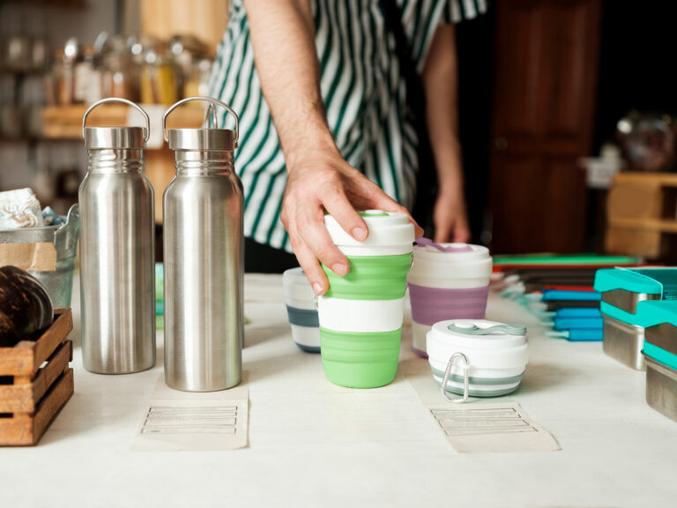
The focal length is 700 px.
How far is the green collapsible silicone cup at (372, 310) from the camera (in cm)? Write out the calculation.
Edges: (371, 210), (357, 388)
Physical span: about 18.6 cm
Span in the image = sqrt((371 - 357)^2 + (388 - 210)^2) = 179 px
Depth = focal length * physical span / span in the image = 700 * 18.6 / 179 = 72.7 cm
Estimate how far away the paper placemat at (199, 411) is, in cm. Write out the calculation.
Edges: (140, 424), (249, 424)
Physical span: about 10.0 cm
Span in the image = 249 - 140 = 109 px
Depth = focal length * physical span / span in the image = 700 * 10.0 / 109 = 64.2 cm
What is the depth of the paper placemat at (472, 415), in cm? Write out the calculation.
Edges: (402, 375), (561, 448)
Physical span: about 16.4 cm
Span in the image = sqrt((561 - 402)^2 + (448 - 375)^2) = 175 px
Depth = focal length * physical span / span in the image = 700 * 16.4 / 175 = 65.6 cm
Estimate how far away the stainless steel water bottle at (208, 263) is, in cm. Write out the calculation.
Edges: (203, 96), (205, 393)
Physical span: about 29.9 cm
Span in the image = sqrt((205 - 203)^2 + (393 - 96)^2) = 297 px
Depth = focal length * physical span / span in the image = 700 * 29.9 / 297 = 70.5 cm
